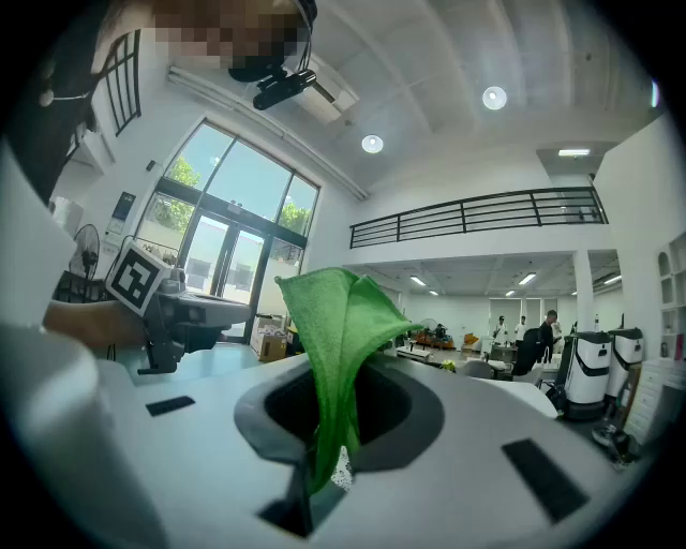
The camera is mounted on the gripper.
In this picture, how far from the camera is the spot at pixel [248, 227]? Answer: 298.5 cm.
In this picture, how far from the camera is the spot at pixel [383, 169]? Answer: 446.8 cm.
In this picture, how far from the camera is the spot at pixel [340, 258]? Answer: 448.9 cm.
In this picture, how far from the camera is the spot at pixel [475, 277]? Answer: 385.0 cm.
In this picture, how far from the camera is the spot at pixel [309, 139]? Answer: 343.3 cm.
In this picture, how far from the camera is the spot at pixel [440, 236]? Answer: 287.9 cm.
